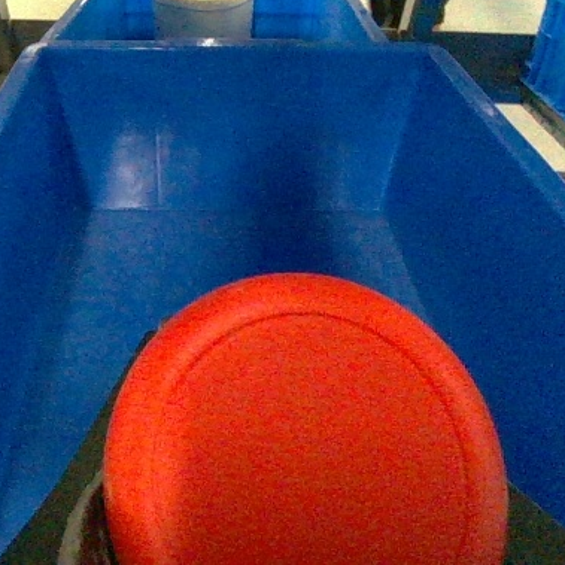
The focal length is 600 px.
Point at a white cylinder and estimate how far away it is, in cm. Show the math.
Location: (194, 5)
Opposite edges: (154, 5), (252, 5)
Span in the image = 252 - 154 = 98 px
Actual span ≈ 13.9 cm
Distance = focal length · actual span / span in the image = 600 · 13.9 / 98 = 85.1 cm
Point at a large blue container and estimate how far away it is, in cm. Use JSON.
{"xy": [145, 176], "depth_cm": 58.6}
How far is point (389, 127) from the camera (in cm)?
55.2
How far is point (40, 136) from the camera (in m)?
0.485
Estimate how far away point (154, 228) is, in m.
0.587
